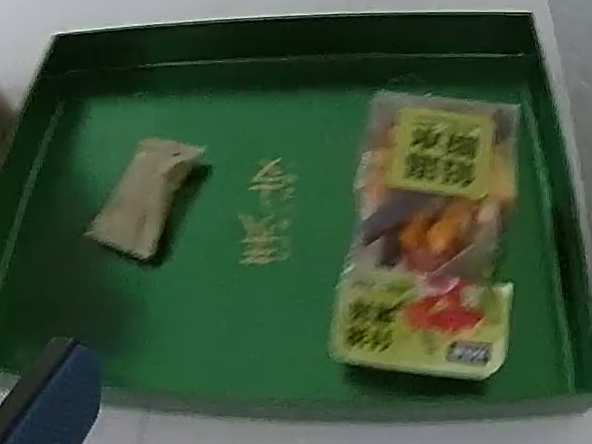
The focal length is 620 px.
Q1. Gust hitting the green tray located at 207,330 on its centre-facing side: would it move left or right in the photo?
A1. left

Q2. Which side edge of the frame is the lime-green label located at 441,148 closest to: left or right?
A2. right

